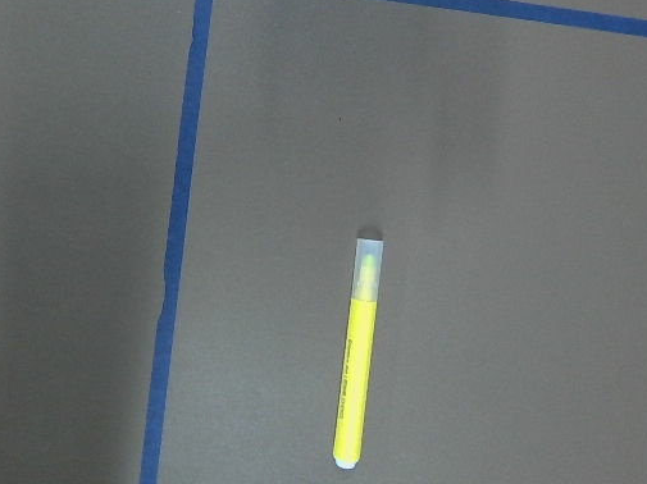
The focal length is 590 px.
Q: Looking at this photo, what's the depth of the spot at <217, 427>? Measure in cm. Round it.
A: Approximately 35 cm.
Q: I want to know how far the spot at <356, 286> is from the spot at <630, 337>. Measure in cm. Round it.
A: Approximately 17 cm.
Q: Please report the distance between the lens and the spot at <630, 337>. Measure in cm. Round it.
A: Approximately 37 cm.
